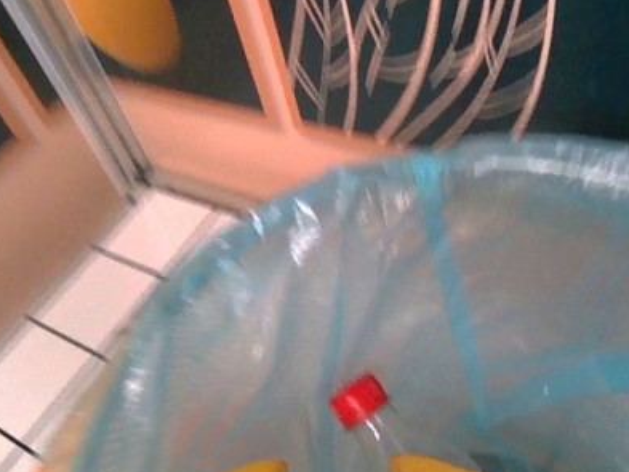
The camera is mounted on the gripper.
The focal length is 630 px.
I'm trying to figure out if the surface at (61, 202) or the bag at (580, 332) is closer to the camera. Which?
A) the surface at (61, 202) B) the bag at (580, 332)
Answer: B
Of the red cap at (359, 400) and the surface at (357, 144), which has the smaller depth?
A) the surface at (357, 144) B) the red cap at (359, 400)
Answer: B
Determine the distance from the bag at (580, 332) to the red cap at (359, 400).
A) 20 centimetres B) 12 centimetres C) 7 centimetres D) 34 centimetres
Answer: B
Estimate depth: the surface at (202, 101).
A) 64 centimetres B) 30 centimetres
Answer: A
